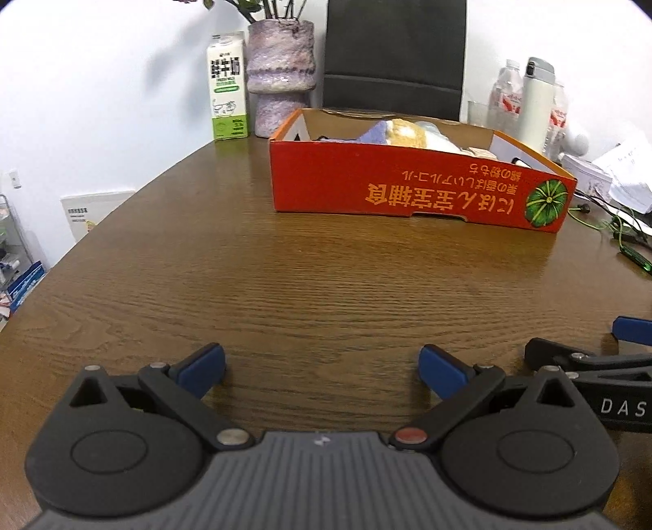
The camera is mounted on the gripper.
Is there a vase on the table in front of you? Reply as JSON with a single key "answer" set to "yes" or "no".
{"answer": "yes"}

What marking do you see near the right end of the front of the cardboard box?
There is a round green picture with dark stripes, like a watermelon.

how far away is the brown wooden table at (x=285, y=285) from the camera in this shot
About 8.1 inches.

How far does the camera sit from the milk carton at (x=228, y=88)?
About 19.7 inches.

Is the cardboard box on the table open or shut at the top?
The cardboard box is open at the top, with things inside it.

